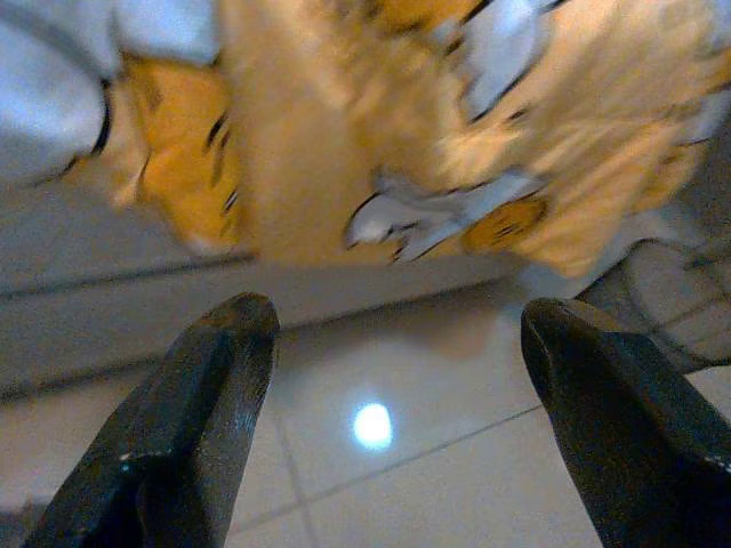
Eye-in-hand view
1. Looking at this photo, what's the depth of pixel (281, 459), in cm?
67.4
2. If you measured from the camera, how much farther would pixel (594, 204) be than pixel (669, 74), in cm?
11.3
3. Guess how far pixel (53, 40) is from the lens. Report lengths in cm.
24.8
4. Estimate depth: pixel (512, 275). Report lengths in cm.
94.1
